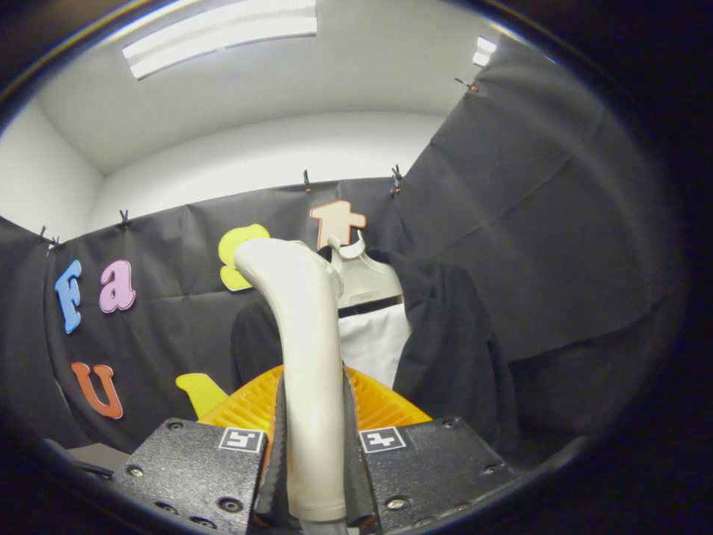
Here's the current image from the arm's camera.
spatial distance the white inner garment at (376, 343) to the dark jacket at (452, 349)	112 millimeters.
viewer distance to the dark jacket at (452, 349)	299 millimeters.
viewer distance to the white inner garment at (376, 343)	303 millimeters.
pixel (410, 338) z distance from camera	300 millimeters.
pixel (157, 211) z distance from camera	625 millimeters.
